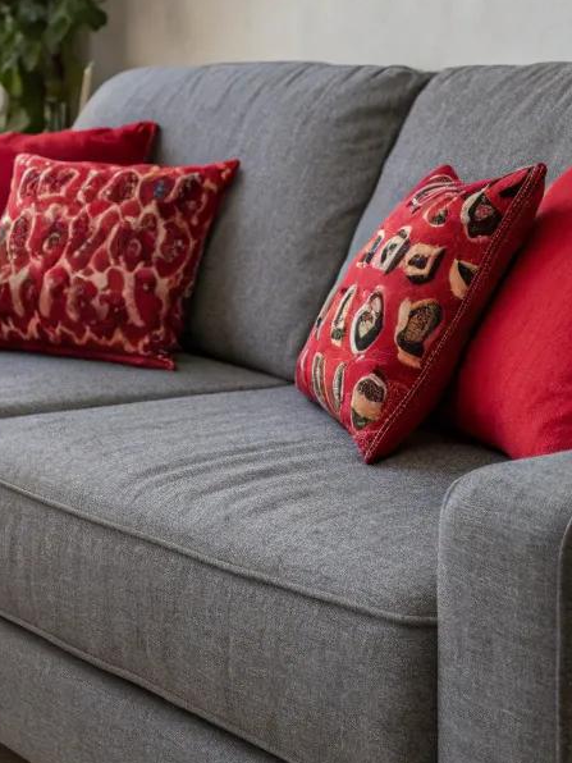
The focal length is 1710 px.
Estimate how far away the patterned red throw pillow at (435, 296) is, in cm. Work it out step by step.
Edge pixels: (531, 165), (372, 464)
True size ≈ 38.9 cm
Size in pixels = √((531 - 372)² + (464 - 165)²) = 339 px
Depth = focal length × true size / size in pixels = 1710 × 38.9 / 339 = 196.2 cm
